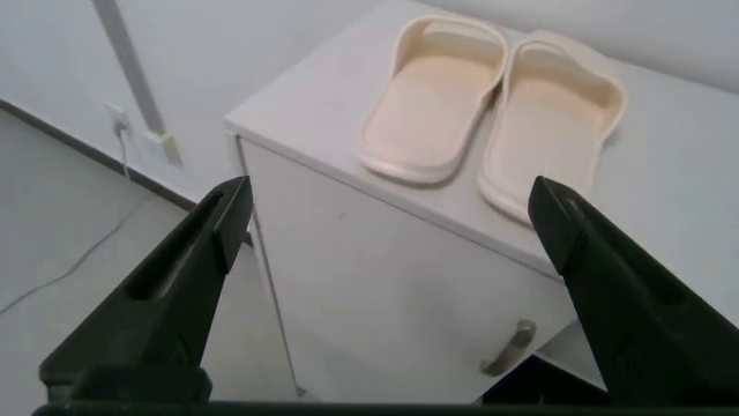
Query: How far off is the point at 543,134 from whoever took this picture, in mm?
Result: 318 millimetres
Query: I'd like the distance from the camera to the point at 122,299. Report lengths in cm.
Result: 8.2 centimetres
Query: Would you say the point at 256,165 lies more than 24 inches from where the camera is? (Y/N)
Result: N
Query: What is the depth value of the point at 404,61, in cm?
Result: 35.3 centimetres
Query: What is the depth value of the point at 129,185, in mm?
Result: 1330 millimetres
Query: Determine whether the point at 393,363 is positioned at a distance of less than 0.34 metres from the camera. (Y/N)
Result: N
